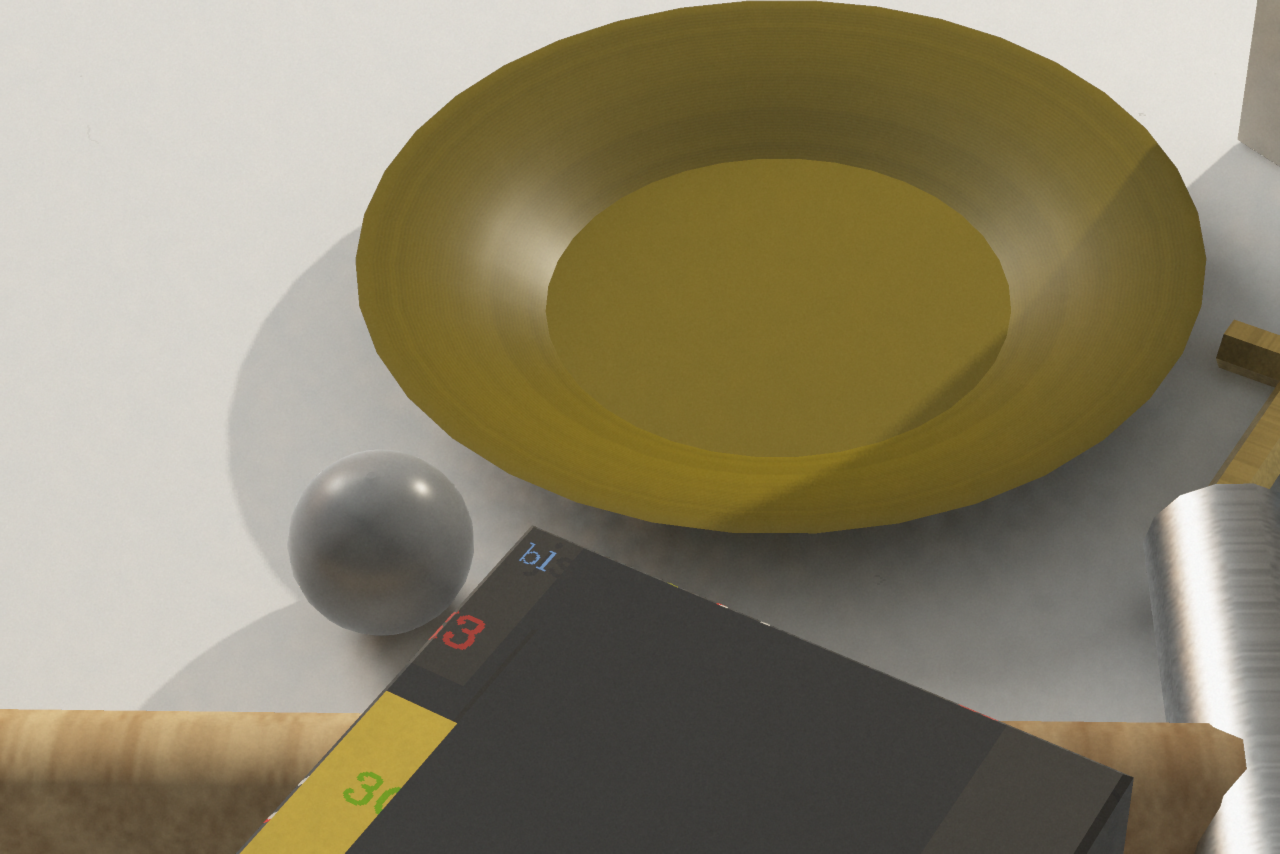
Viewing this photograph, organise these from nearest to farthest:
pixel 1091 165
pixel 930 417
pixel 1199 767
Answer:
pixel 1199 767
pixel 930 417
pixel 1091 165

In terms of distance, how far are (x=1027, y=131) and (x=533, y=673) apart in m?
0.286

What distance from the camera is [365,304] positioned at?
47.5 centimetres

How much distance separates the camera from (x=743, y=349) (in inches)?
19.09

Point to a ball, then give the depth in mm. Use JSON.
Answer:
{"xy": [380, 542], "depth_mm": 421}

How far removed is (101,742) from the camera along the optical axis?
39.3cm

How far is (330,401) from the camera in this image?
19.08 inches

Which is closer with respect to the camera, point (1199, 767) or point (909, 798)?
point (909, 798)

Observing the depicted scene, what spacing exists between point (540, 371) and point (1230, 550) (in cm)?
13.1

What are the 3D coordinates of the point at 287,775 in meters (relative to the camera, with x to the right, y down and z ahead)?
(-0.051, 0.051, 0.388)

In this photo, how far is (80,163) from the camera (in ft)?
1.774

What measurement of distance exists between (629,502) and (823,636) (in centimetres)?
3.9

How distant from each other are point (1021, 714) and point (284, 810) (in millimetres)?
203

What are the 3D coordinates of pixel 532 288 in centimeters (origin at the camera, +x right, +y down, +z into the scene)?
(-2.0, -2.6, 49.8)

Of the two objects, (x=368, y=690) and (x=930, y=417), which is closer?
(x=368, y=690)

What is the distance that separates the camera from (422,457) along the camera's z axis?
0.473 m

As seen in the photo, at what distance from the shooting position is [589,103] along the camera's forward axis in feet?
1.729

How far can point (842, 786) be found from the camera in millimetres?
243
